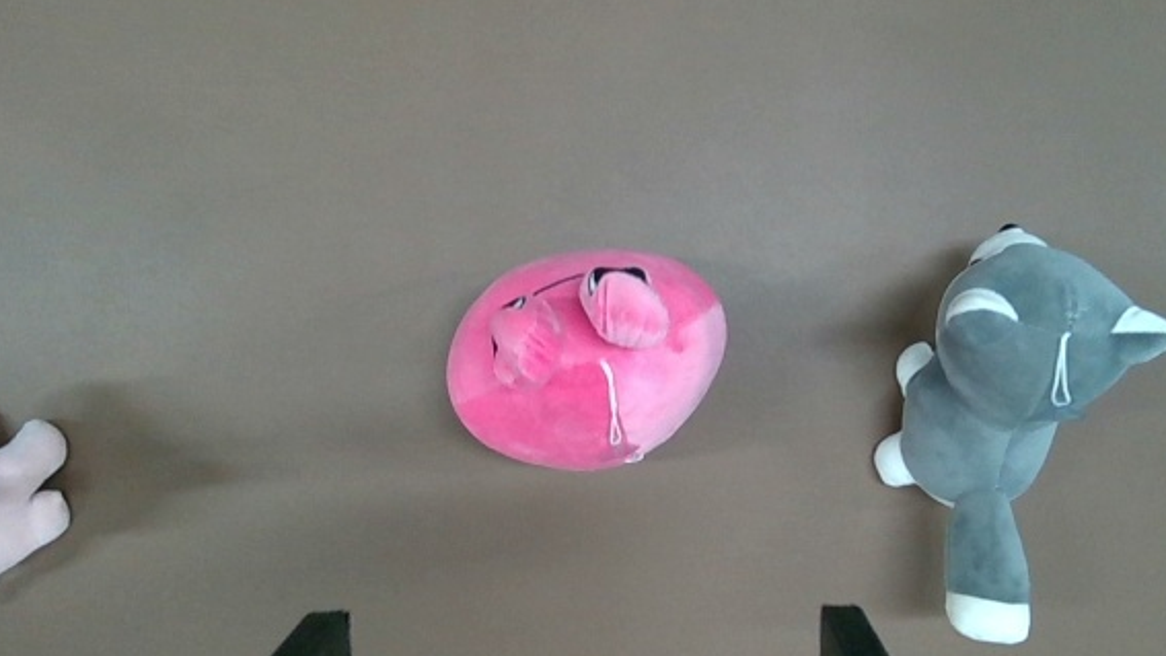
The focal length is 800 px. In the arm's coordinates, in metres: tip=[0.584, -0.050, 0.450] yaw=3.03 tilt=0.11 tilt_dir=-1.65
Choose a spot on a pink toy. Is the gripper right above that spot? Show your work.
Pink toy: pixel (589, 350)
Spot straight below the gripper: (618, 423)
Gap right in the image ≈ -0.015 m
Gap up in the image ≈ 0.046 m
Image right, in the arm's axes = (cos(yaw), sin(yaw)) = (cos(3.03), sin(3.03)) = (-0.994, 0.111)
Image up, in the arm's axes = (-sin(yaw), cos(yaw)) = (-0.111, -0.994)
Move = gap right × image right + gap up × image up = -0.015 × (-0.994, 0.111) + 0.046 × (-0.111, -0.994) = (0.010, -0.047) m
Goal = tip + move = (0.584, -0.050) + (0.010, -0.047) = (0.594, -0.097) m
Length of the move = √(0.010² + (-0.047)²) = 0.048 m
Lined up (within 0.02 m)? 0.048 ≥ 0.02, so no
